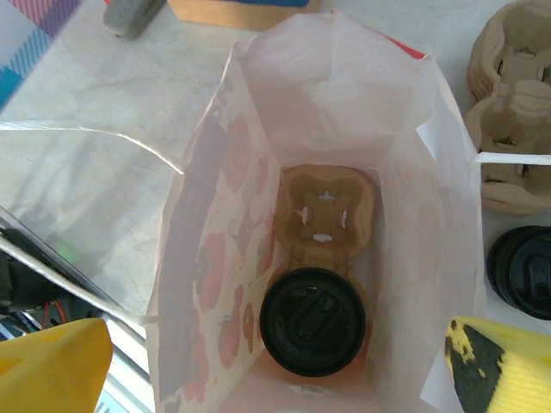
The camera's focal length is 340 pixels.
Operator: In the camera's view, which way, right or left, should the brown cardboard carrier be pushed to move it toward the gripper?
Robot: left
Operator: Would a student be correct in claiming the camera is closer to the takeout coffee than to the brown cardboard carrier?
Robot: yes
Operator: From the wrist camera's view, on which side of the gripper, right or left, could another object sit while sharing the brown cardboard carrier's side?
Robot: right
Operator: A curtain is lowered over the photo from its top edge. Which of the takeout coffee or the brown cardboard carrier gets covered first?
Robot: the brown cardboard carrier
